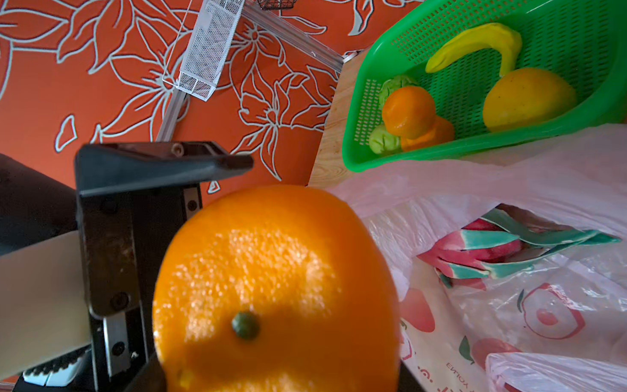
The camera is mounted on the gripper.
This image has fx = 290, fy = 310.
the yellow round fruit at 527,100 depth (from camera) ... 32cm
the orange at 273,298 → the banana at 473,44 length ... 52cm
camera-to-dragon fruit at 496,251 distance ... 34cm
